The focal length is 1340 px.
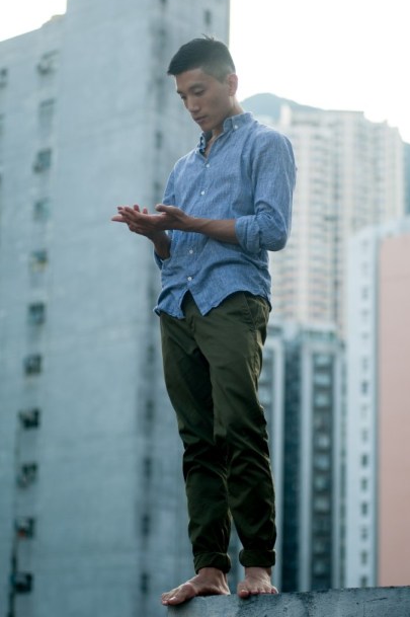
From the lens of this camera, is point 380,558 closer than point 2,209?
No

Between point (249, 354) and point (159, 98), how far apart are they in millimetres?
40822

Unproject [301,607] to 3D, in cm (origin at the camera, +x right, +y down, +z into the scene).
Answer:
(26, 81, 363)

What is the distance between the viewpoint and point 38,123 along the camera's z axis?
1939 inches

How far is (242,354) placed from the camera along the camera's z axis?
4035mm

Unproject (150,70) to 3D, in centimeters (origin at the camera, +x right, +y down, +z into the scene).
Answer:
(-182, -791, 4460)

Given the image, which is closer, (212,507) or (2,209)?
(212,507)

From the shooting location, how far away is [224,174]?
4.31 meters

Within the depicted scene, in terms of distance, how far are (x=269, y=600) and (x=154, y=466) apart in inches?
1506

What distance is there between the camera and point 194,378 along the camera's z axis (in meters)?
4.25

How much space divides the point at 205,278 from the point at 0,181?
47.1 meters

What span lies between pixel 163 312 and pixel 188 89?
718 mm

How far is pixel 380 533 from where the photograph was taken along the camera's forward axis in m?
72.6

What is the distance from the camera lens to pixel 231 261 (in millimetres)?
4190

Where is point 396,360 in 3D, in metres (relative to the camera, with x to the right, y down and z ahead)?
(10.94, 2.95, 76.65)

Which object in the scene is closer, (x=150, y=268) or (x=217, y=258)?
(x=217, y=258)

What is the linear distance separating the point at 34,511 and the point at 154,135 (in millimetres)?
13051

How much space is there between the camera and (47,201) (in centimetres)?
4798

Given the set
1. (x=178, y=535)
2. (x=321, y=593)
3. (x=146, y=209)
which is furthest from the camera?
(x=178, y=535)

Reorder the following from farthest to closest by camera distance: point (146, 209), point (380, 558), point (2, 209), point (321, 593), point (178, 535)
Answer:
point (380, 558) > point (2, 209) > point (178, 535) > point (146, 209) > point (321, 593)

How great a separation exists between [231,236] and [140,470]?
3779cm

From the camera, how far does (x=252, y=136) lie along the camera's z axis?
4.26m

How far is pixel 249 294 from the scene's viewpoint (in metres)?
4.16
